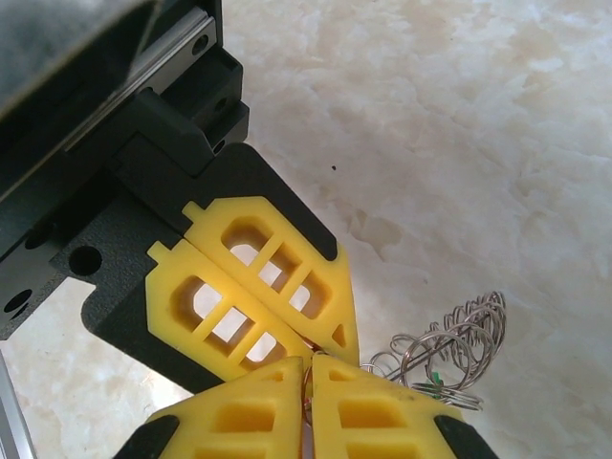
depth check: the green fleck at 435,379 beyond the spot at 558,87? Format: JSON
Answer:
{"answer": false}
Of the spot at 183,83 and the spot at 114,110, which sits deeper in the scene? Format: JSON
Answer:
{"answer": "spot at 183,83"}
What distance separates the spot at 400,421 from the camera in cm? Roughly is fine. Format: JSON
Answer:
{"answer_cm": 7}
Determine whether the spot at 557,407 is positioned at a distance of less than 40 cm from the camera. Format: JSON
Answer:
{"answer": true}
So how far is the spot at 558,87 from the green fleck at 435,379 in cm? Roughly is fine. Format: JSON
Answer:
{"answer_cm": 25}
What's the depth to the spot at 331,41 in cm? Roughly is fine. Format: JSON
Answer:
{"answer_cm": 37}
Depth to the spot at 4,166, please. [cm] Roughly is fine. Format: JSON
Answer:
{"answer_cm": 7}
